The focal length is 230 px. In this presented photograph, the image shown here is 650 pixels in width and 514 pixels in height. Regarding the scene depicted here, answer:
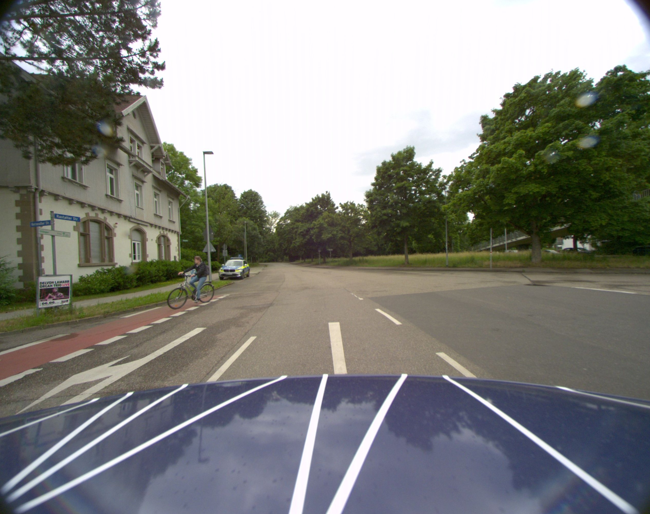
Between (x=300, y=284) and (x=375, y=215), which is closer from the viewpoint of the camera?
(x=300, y=284)

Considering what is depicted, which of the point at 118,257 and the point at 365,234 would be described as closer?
the point at 118,257

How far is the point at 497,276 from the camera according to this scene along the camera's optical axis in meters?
14.3

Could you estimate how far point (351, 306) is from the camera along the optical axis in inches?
293

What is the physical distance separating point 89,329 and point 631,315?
1339 cm

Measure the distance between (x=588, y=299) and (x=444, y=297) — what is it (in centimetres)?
391

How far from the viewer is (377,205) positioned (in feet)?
77.2

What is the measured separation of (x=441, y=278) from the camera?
46.9ft

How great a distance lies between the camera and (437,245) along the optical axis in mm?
51978

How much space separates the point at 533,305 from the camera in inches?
256

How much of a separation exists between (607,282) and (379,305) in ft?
35.2

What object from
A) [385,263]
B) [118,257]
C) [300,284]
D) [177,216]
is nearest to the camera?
[300,284]

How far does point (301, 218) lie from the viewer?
54732mm

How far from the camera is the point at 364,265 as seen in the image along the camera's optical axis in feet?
100

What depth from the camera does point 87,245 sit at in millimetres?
12842

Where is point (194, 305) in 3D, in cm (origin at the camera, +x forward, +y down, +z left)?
(796, 165, 442)

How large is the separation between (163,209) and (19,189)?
12783 mm

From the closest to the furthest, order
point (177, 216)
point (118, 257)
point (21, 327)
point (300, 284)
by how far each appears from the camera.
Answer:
point (21, 327)
point (300, 284)
point (118, 257)
point (177, 216)

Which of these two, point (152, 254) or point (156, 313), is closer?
point (156, 313)

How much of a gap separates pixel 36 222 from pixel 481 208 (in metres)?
25.3

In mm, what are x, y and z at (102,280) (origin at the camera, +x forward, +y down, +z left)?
(11242, 1148, 10669)

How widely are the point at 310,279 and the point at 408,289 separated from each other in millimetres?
7851

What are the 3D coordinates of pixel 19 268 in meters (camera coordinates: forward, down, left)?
(9.66, 0.49, 12.57)
